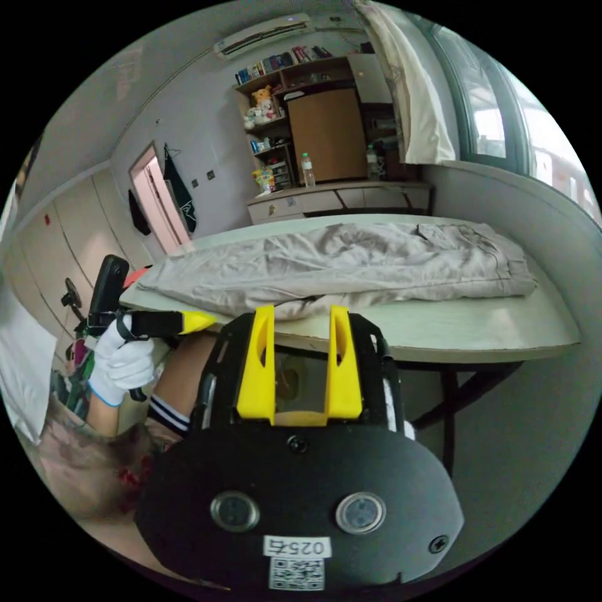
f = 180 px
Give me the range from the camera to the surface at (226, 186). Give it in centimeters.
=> 182.3 cm
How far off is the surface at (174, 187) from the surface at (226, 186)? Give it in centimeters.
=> 90.3 cm
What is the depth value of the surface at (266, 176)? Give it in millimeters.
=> 1435 mm
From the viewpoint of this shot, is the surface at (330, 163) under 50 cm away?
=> No
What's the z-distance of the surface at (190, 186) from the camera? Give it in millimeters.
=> 1866 mm
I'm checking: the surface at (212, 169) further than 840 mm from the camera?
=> Yes
